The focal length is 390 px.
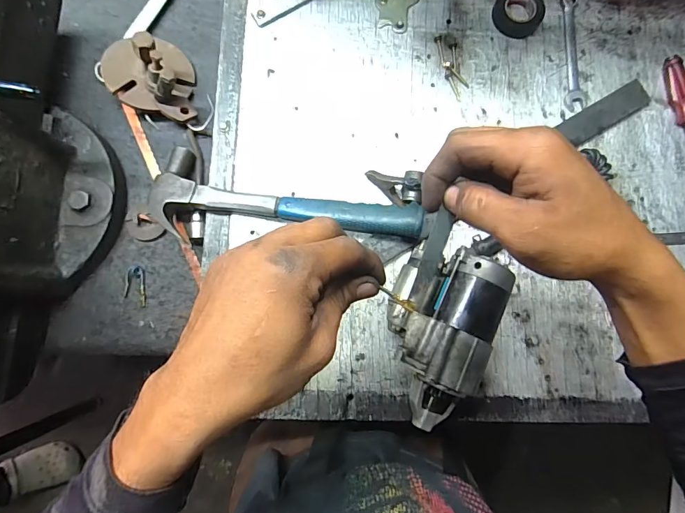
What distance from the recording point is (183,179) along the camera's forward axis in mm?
500

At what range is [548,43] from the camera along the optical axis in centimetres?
51.8

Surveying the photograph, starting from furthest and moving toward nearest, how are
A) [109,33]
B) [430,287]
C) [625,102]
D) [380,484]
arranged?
[109,33]
[625,102]
[430,287]
[380,484]

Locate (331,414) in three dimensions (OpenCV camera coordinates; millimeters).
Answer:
(-11, 188, 484)

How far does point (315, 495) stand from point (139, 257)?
358 millimetres

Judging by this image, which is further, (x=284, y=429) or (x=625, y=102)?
(x=284, y=429)

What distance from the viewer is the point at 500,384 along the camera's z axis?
1.576 feet

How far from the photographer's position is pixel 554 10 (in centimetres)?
52.1

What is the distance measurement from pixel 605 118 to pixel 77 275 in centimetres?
70.9

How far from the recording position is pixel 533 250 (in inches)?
7.60

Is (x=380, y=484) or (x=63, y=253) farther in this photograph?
(x=63, y=253)

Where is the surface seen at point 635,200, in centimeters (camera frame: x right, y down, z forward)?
(39.5, -7.6, 49.5)

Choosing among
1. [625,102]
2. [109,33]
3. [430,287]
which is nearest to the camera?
[430,287]

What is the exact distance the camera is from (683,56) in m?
0.51

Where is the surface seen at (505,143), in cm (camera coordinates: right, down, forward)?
(8.7, -6.1, 20.1)

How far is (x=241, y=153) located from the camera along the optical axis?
1.703ft

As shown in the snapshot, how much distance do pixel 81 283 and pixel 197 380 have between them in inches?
16.49

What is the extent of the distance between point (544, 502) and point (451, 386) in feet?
4.37

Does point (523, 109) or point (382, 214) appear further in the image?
point (523, 109)

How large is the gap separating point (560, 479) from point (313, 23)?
1574 mm

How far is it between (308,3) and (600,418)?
0.66 metres

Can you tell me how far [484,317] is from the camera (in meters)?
0.42

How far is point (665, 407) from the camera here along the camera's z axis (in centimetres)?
23.2
